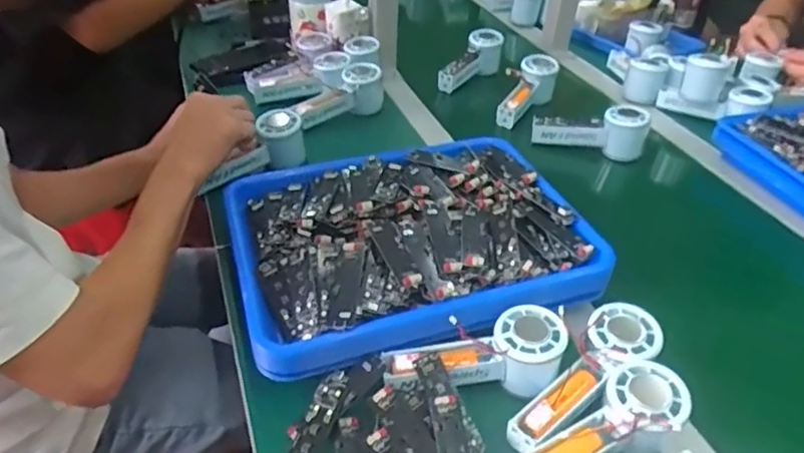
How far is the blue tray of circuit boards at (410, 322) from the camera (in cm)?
58.4
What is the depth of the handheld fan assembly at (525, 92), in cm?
91.0
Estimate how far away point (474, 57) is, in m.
0.958
